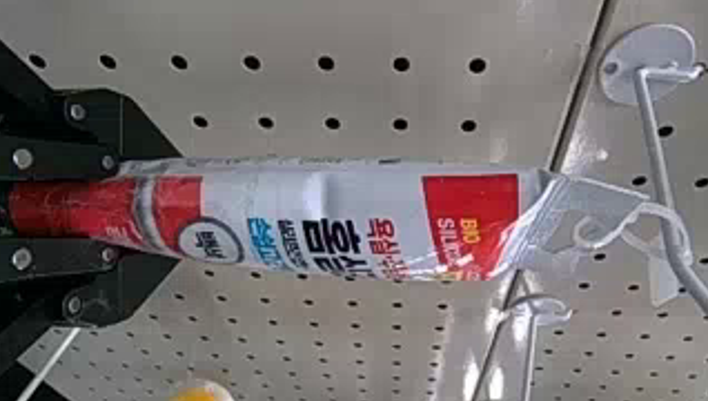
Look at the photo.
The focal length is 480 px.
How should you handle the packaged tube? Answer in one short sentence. Grip it gently but firmly so the tube isn't squeezed and the plastic wrapping doesn't tear.
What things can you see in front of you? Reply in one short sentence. I can see a red and white packaged tube, black gripper fingers, metal hooks, a perforated panel and part of something yellow.
How far is the surface at (506, 288) from where the picture was taken? Reply in plain English. The camera is separated from the surface at (506, 288) by 28.8 centimeters.
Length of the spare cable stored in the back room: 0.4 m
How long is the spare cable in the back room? 0.4 m
Quick sanity check: the surface at (640, 290) more than 10 centimeters out from the camera? (Y/N) Y.
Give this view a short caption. Gripper holding a packaged silicone tube by a hook
Of the surface at (150, 382) and the surface at (562, 301), which lies nearer to the camera? Reply in plain English. Comparing the surface at (150, 382) with the surface at (562, 301), the nearer to the camera is the surface at (562, 301).
Tell me the distance from the viewpoint to the hook at (653, 148). Reply in plain English. By my estimate, the hook at (653, 148) is 14.4 centimeters from the camera.
